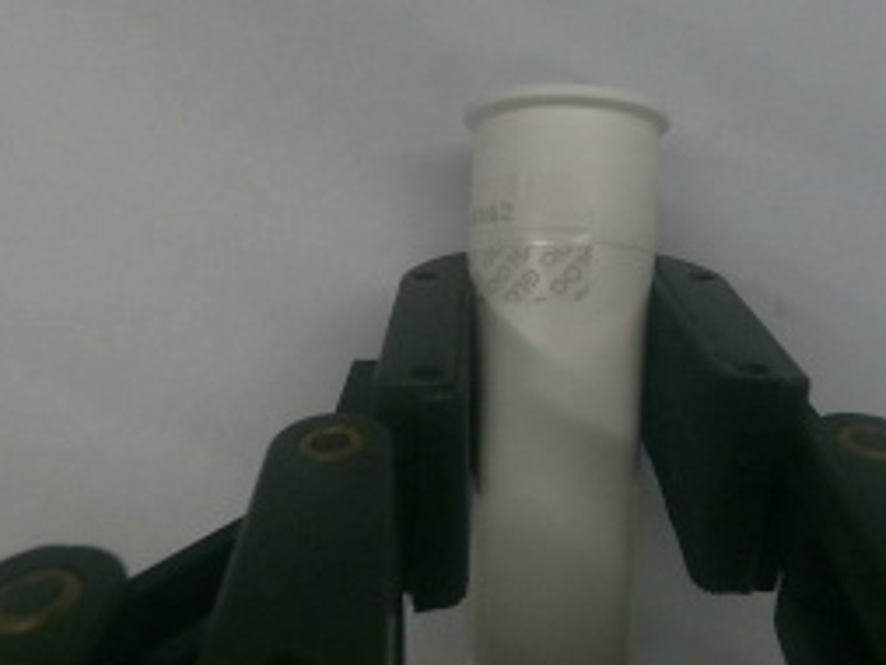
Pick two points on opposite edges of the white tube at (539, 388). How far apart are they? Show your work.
Physical size ≈ 1.6 cm
Edges: (485, 388), (639, 388)
Apparent size = 639 - 485 = 154 px
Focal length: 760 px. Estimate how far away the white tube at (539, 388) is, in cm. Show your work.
Distance from the camera = focal length · physical size / apparent size = 760 · 1.6 / 154 = 7.9 cm
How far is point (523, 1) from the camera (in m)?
0.118
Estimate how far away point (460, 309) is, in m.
0.079
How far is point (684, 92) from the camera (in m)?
0.118
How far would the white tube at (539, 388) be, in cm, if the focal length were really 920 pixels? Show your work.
Distance from the camera = focal length · physical size / apparent size = 920 · 1.6 / 154 = 9.6 cm
